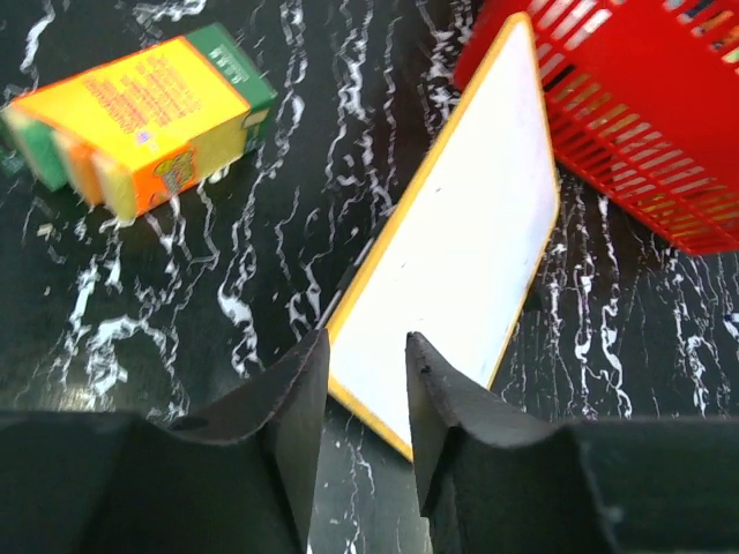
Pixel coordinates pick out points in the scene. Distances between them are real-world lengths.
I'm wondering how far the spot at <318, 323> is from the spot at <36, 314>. I get 0.190 meters.
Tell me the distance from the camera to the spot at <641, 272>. About 0.526 meters from the camera.
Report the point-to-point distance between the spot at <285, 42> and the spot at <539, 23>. Straight line: 0.223 meters.
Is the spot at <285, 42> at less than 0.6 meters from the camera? yep
